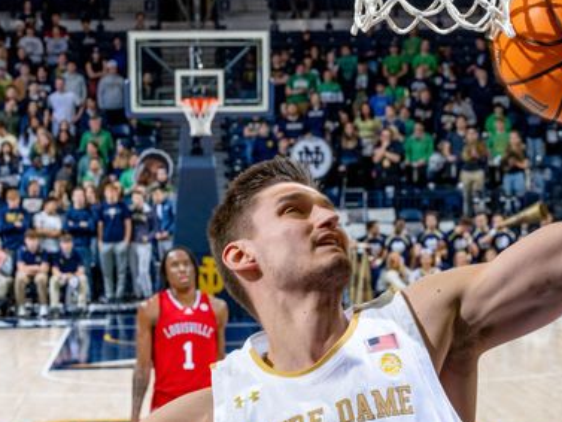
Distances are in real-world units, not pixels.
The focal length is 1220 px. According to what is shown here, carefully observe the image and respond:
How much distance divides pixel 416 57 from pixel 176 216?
8.01 meters

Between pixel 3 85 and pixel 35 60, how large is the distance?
4.52ft

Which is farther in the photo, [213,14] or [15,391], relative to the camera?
[213,14]

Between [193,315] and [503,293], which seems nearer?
[503,293]

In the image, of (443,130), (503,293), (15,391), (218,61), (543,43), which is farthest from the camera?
(443,130)

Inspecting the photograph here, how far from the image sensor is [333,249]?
99.8 inches

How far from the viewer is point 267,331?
2592 mm

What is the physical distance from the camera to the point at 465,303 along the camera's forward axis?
93.2 inches

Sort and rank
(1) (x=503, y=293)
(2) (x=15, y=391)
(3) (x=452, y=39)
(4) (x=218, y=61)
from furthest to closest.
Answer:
(3) (x=452, y=39) → (4) (x=218, y=61) → (2) (x=15, y=391) → (1) (x=503, y=293)

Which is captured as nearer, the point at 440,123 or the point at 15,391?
the point at 15,391

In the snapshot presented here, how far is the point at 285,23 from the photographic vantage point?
908 inches

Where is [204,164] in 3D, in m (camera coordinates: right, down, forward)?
(-0.82, -0.50, 13.33)

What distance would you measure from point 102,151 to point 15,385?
22.2 ft

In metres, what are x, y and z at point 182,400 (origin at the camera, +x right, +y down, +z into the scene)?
(-0.20, 0.39, 2.55)

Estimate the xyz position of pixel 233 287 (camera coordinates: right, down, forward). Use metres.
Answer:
(-0.10, 0.17, 2.72)

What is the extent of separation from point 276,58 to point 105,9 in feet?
16.0

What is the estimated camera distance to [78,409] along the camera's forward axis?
32.1ft

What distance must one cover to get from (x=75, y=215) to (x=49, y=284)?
0.94 m

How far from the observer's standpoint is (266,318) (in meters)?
2.57

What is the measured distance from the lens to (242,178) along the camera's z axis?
2.71 metres

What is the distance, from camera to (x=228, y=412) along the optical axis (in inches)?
95.9

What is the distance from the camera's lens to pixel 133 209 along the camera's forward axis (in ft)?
51.2

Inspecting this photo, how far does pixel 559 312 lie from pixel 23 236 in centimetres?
1397
